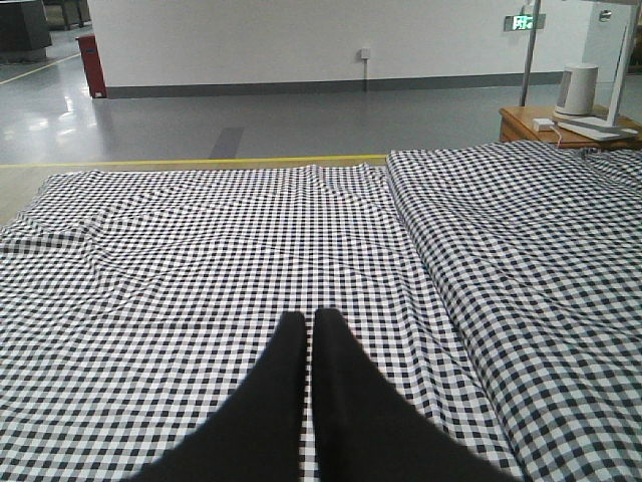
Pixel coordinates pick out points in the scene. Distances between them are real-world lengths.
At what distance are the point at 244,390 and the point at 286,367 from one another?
1.0 centimetres

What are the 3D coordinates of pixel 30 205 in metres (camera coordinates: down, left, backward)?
(-0.040, 0.740, -1.328)

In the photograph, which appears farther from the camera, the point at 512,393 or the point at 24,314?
the point at 24,314

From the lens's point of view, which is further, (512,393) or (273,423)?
(512,393)

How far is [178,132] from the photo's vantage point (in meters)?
3.705

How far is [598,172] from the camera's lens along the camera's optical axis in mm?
1171

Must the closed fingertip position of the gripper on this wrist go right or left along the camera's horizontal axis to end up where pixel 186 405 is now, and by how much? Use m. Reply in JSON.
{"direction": "left", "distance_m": 0.167}

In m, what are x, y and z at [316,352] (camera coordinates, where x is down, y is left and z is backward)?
(0.027, -0.001, -0.103)

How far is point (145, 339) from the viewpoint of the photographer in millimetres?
803

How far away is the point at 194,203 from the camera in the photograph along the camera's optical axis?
50.68 inches

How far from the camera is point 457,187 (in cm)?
117.8

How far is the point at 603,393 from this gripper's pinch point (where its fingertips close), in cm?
58.5

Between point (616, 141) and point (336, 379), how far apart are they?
1.831 metres

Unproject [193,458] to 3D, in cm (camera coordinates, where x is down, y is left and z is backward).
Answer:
(3.0, 1.5, -6.3)

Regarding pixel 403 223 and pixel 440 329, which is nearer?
pixel 440 329

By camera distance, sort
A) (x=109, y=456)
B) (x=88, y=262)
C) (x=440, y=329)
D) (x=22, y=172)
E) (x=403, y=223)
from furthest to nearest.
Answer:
1. (x=22, y=172)
2. (x=403, y=223)
3. (x=88, y=262)
4. (x=440, y=329)
5. (x=109, y=456)

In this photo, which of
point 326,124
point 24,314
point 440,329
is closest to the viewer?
point 440,329

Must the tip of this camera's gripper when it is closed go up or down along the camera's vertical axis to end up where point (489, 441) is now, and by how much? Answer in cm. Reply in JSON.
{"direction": "down", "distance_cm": 23.9}

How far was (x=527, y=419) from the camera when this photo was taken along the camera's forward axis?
57.8 centimetres

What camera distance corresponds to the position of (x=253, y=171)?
1.494 meters

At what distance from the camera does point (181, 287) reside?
3.080 ft

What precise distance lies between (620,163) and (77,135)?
3.553 m

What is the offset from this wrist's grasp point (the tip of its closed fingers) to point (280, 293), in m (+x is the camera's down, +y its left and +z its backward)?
(0.104, 0.054, -0.789)

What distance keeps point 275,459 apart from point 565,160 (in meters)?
1.329

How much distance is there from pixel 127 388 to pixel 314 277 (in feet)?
1.262

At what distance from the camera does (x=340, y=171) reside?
1466 millimetres

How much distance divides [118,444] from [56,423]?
0.103 m
